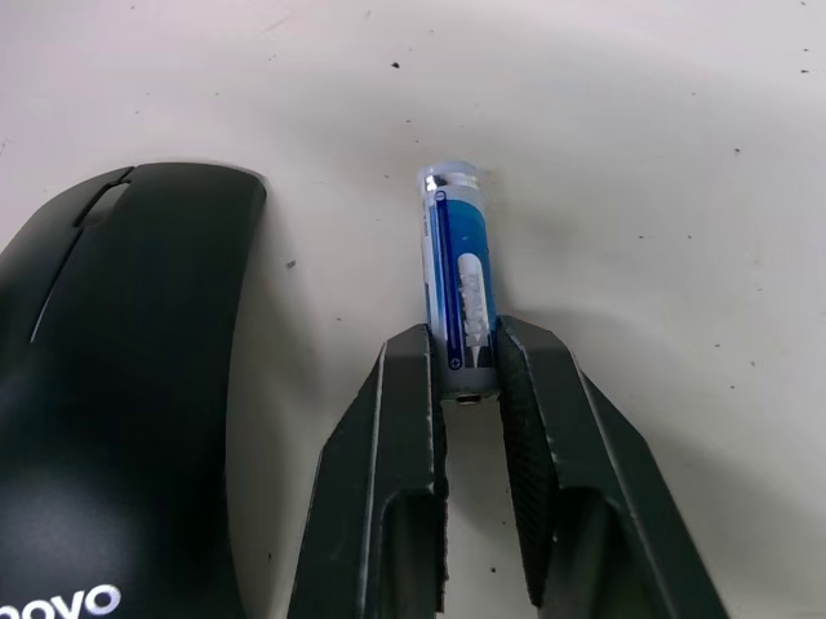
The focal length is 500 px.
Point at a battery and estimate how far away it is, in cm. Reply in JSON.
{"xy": [454, 239], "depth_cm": 9.9}
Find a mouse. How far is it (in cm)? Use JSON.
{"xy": [121, 276], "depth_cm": 9.6}
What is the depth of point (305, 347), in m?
0.11
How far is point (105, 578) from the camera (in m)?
0.07
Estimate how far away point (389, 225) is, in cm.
11.5
